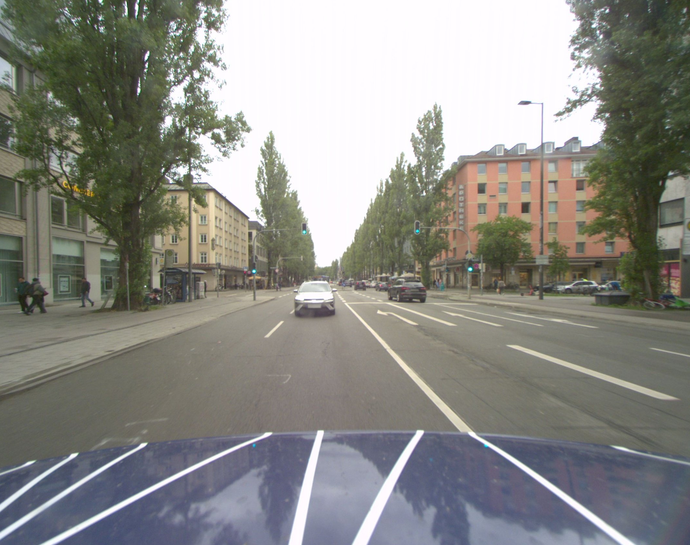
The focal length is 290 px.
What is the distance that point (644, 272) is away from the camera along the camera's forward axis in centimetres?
1596

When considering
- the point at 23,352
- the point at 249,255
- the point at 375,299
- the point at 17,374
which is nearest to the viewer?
the point at 17,374

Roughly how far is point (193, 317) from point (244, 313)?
8.30 feet

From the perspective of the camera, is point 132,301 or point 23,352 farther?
point 132,301

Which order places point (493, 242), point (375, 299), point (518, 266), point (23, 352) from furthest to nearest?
point (518, 266), point (493, 242), point (375, 299), point (23, 352)

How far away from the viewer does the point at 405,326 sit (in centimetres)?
1003

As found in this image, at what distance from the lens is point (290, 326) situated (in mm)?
10705

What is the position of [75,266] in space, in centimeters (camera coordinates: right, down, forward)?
(-1928, -43, 1950)

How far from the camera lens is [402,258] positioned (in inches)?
2430

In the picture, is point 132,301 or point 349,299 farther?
point 349,299

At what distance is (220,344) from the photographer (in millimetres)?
7631

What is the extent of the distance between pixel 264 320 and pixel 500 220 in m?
41.7

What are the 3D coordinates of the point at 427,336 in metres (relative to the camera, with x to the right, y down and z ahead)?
(2.28, 1.80, 8.44)

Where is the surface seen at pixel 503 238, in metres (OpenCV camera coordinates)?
(18.52, -3.93, 36.94)

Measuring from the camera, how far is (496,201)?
145 ft

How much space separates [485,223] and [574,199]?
16352mm

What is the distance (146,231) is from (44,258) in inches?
354

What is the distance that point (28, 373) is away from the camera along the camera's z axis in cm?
504

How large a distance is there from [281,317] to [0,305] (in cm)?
1556

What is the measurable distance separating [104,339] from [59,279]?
606 inches

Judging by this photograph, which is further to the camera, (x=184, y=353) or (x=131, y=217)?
(x=131, y=217)

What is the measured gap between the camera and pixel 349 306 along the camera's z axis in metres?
17.8

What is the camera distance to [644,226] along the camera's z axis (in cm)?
1588
